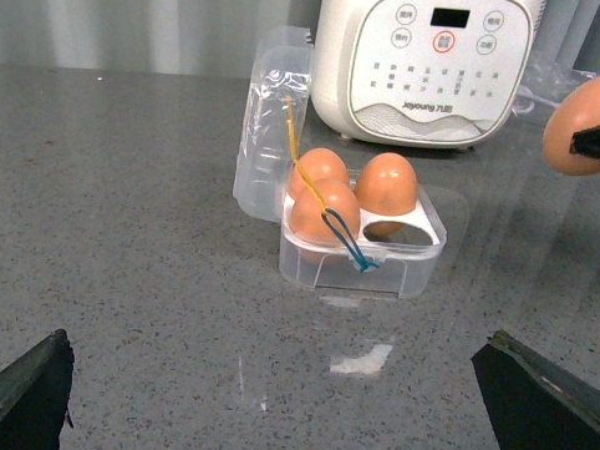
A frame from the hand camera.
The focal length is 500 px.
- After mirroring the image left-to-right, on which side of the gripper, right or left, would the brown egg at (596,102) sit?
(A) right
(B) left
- (B) left
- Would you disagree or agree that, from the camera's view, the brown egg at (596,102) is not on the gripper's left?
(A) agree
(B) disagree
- (A) agree
